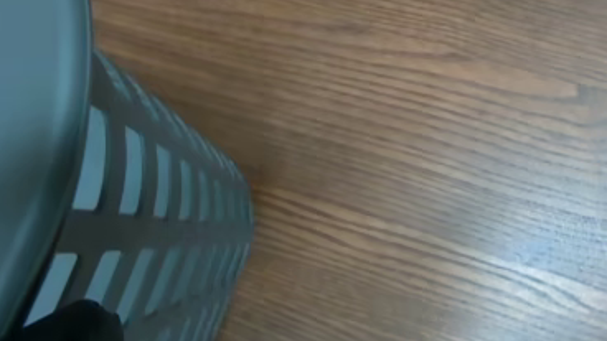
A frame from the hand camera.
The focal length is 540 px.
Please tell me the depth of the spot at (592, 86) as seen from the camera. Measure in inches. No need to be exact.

13 inches.

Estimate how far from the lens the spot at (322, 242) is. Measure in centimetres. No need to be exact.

35 centimetres.

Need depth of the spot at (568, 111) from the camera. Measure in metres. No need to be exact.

0.33 metres.

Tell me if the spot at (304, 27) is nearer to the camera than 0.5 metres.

Yes.

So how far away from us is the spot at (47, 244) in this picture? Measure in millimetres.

89 millimetres.

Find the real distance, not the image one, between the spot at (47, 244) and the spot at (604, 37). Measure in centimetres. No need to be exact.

35 centimetres.

